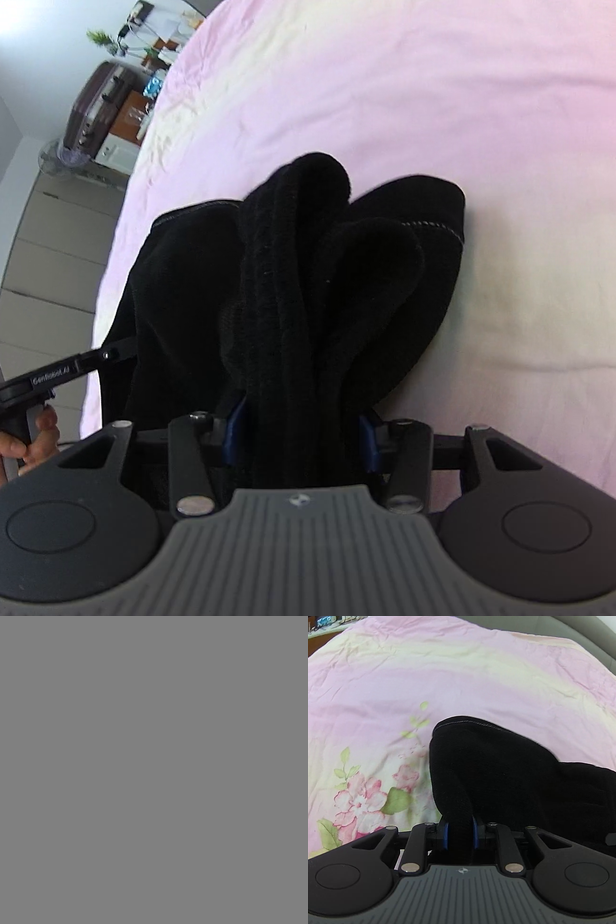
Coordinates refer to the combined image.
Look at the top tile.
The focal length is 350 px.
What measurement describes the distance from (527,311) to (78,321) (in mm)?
2958

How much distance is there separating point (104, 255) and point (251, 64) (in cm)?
254.4

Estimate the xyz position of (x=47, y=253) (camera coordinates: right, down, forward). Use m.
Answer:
(-2.025, -0.440, 2.167)

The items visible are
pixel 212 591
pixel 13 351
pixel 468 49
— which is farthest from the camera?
pixel 13 351

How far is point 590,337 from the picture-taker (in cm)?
11.9

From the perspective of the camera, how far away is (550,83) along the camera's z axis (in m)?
0.147

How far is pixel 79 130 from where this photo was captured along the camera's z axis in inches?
54.71

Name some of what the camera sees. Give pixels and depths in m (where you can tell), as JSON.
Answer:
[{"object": "pants", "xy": [305, 284]}, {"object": "dark suitcase", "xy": [96, 104], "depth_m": 1.300}, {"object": "bed cover", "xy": [495, 142], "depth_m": 0.175}]

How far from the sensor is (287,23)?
0.431 metres

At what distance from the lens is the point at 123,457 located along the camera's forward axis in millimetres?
67

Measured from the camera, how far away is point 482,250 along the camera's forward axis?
171mm

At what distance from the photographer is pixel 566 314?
130mm

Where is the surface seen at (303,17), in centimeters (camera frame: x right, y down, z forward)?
(-0.4, -44.6, 40.3)

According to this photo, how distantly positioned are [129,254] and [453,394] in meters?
0.644

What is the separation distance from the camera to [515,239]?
0.157 meters

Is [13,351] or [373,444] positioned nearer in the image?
[373,444]

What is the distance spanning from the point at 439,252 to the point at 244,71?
0.542m

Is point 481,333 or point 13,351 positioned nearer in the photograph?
point 481,333
